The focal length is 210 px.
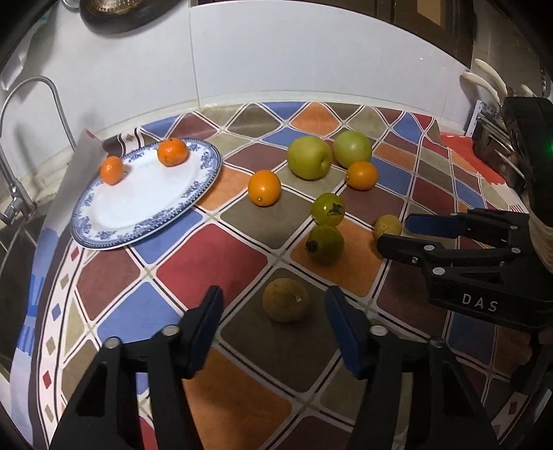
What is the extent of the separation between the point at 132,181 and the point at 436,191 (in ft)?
1.39

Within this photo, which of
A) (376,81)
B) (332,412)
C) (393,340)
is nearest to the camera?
(393,340)

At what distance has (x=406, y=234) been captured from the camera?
0.18 meters

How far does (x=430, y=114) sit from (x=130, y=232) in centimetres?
64.4

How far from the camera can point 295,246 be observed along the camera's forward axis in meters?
0.17

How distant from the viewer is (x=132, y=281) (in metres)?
0.15

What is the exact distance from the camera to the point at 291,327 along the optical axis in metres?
0.13

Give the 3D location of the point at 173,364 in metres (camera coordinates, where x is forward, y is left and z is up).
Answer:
(0.055, 0.033, -0.043)

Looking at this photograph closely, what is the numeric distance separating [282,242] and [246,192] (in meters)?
0.07

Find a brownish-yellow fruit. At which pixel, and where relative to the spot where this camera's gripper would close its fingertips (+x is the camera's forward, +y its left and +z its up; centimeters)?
(284, 300), offset (-1.2, -0.6, -0.3)

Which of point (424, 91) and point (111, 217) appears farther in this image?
point (424, 91)

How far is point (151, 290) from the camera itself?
0.14 metres

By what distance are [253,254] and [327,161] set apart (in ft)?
0.42

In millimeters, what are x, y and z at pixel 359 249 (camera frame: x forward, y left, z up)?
(168, -72, -11)

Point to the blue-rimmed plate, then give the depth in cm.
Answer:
[149, 198], 21.2 cm

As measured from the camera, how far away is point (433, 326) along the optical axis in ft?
0.39

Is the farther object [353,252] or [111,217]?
[111,217]

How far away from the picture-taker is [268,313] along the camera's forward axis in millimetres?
123

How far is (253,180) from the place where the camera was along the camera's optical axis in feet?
0.62
